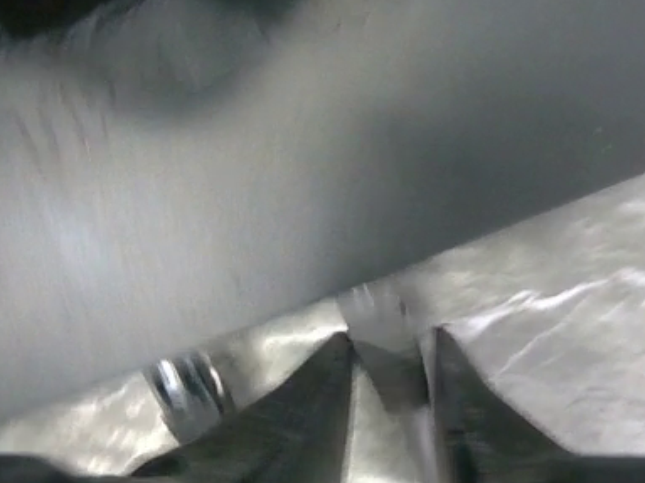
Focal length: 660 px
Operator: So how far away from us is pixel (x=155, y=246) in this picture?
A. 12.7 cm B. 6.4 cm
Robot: A
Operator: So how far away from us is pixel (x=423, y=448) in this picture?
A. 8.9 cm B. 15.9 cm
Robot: B
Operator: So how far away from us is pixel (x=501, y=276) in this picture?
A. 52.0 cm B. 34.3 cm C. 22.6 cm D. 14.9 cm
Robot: D
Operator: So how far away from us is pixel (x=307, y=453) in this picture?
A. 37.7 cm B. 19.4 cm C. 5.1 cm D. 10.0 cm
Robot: D
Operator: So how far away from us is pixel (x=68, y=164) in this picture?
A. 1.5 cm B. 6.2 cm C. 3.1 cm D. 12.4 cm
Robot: D
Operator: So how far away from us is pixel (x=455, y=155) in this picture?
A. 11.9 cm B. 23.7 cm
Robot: A
